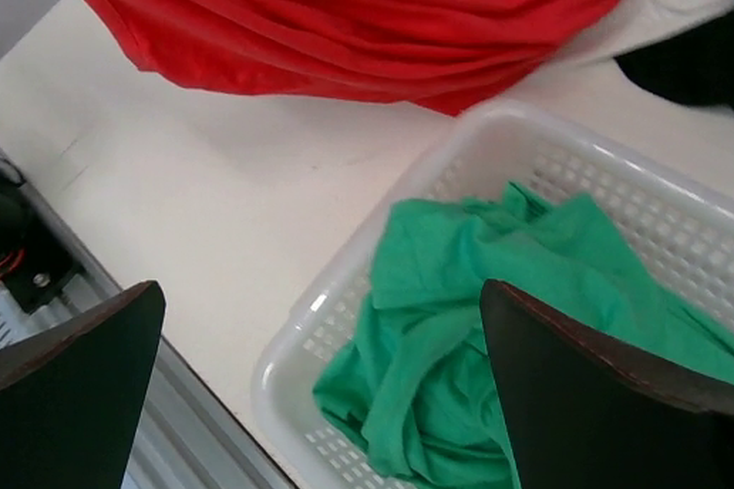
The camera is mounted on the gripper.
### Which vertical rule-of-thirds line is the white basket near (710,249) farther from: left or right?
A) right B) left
B

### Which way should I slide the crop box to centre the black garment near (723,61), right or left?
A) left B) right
B

